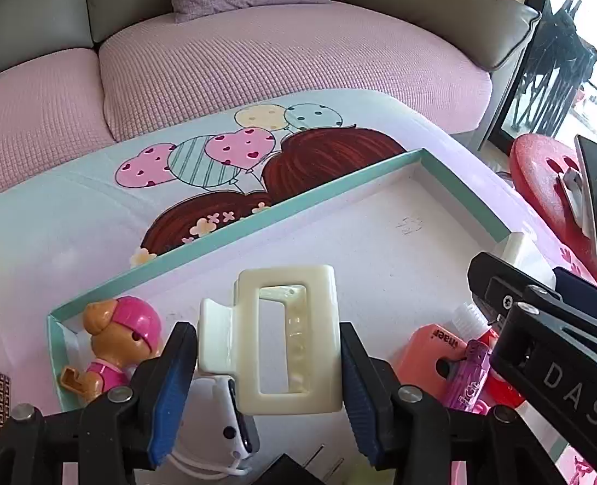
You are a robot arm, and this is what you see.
Say the depth of the spot at pixel x=159, y=69. Measure in centimetres.
Answer: 40.3 cm.
Check whether the spot at pixel x=299, y=20 lies at a greater depth than the spot at pixel x=114, y=333.
Answer: Yep.
does the spot at pixel x=251, y=242 sit closer to the lens than the spot at pixel x=70, y=113 does
Answer: Yep.
